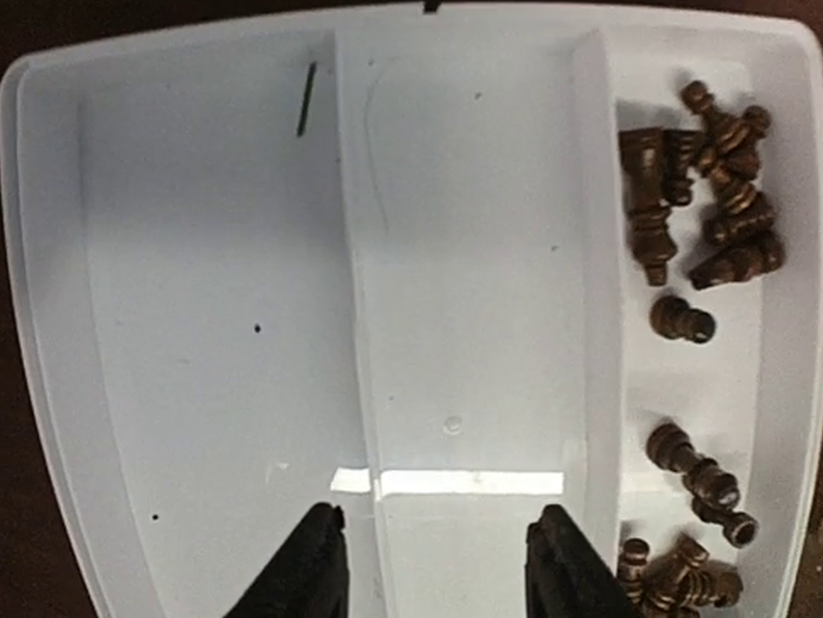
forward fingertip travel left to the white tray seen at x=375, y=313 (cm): 10.0
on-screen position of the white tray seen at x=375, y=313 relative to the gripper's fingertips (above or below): above
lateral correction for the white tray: left
